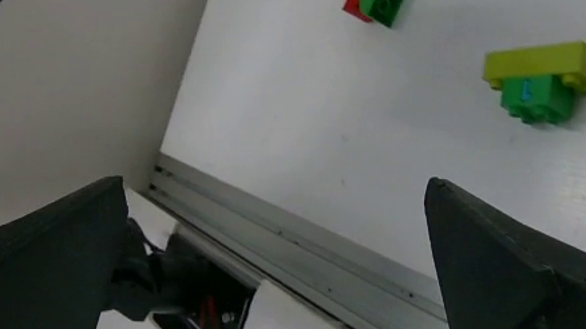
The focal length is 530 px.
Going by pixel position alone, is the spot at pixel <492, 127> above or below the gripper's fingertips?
above
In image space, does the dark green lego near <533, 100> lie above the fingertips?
yes
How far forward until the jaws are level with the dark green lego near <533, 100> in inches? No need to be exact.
5 inches
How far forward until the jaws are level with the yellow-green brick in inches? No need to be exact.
5 inches
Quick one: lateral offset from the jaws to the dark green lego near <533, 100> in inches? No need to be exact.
6 inches right
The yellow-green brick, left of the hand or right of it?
right
